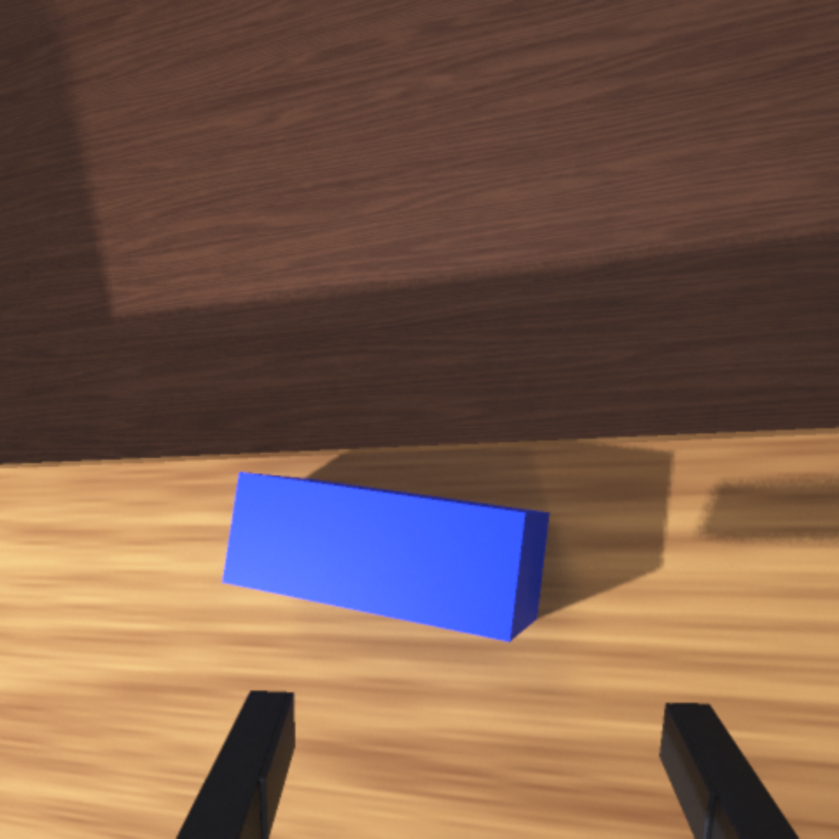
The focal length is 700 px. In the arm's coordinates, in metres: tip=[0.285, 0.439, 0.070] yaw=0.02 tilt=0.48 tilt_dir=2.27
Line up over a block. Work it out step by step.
Block: at (388, 553)
Going straight down, the gripper lands at: (545, 647)
Gap right in the image ~ -0.037 m
Gap up in the image ~ 0.030 m
Image right, in the arm's axes = (cos(yaw), sin(yaw)) = (cos(0.02), sin(0.02)) = (1.000, 0.020)
Image up, in the arm's axes = (-sin(yaw), cos(yaw)) = (-0.020, 1.000)
Move = gap right * image right + gap up * image up = -0.037 * (1.000, 0.020) + 0.030 * (-0.020, 1.000) = (-0.038, 0.029) m
New position = tip + move = (0.285, 0.439) + (-0.038, 0.029) = (0.247, 0.468) m
Distance to move = sqrt((-0.038)**2 + 0.029**2) = 0.048 m
Lined up before moving (within 0.02 m)? 0.048 >= 0.02, so no
